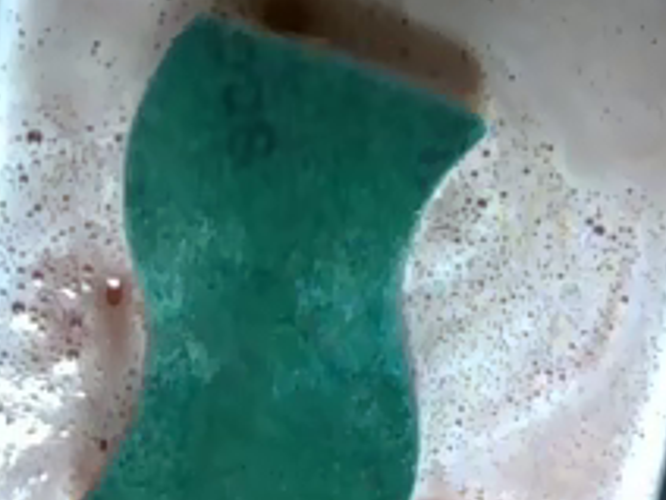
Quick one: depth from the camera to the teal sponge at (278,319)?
21.7 centimeters
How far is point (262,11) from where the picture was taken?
23.0 centimeters
